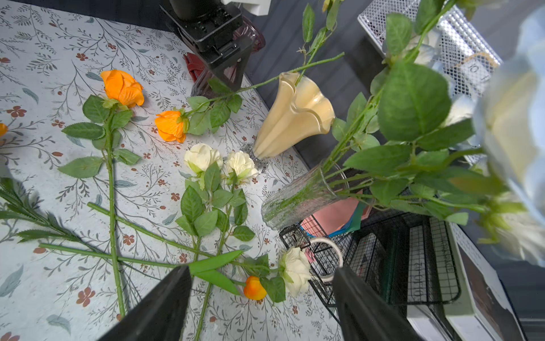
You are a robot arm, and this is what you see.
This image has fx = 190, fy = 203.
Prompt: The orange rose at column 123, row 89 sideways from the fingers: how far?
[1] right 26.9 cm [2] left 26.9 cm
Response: 2

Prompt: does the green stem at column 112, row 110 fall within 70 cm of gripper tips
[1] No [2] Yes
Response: 2

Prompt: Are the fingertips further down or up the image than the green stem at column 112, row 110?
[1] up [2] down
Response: 2

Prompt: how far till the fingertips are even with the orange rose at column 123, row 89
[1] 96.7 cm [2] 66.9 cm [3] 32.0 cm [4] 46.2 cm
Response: 3

